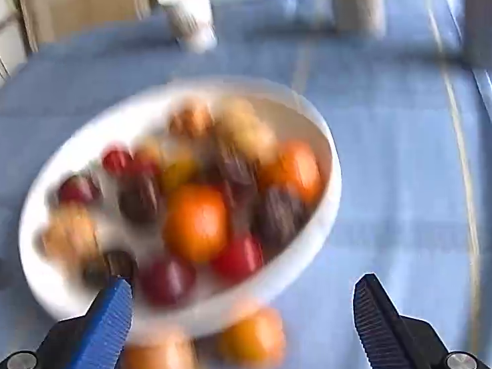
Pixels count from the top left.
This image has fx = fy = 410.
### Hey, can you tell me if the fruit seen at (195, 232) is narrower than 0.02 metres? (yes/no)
No

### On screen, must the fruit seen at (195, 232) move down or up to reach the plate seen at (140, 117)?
up

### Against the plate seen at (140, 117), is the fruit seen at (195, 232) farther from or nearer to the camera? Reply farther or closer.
closer

